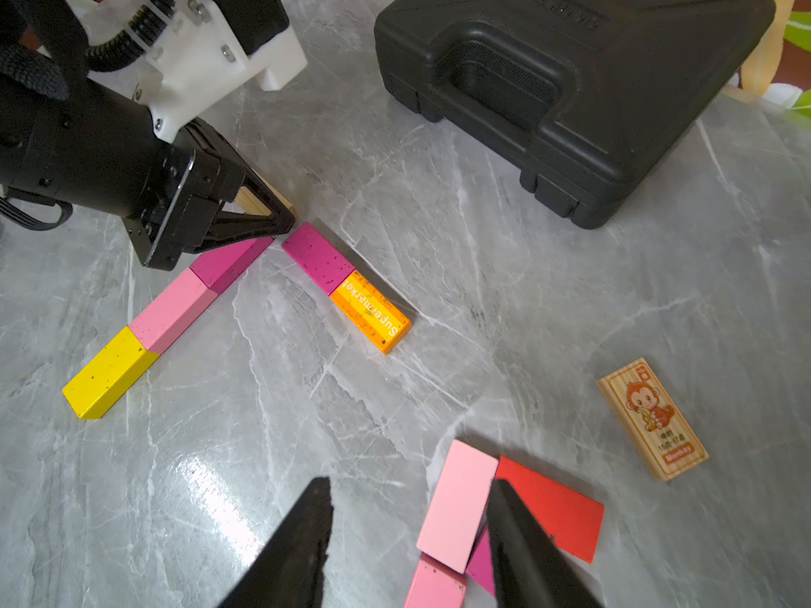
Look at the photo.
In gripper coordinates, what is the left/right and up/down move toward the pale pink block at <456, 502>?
Right: 3 centimeters, down: 10 centimeters.

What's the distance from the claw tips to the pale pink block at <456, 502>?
13 centimeters.

